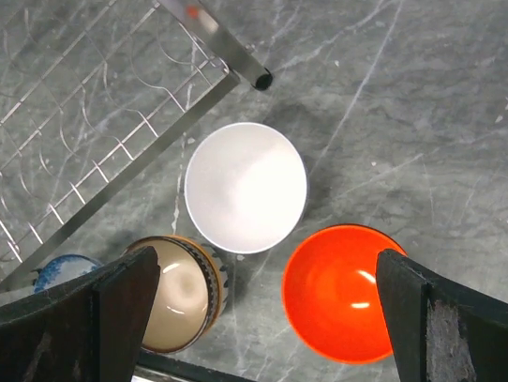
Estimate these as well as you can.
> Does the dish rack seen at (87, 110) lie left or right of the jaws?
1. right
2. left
2
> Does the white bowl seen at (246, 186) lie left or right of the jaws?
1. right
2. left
2
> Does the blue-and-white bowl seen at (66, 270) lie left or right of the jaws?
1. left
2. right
1
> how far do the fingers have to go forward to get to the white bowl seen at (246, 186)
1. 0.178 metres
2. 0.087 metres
1
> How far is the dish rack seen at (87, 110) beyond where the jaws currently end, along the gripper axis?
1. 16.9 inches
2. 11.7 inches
2
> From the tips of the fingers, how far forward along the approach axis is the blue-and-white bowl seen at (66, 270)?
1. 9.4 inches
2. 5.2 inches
2
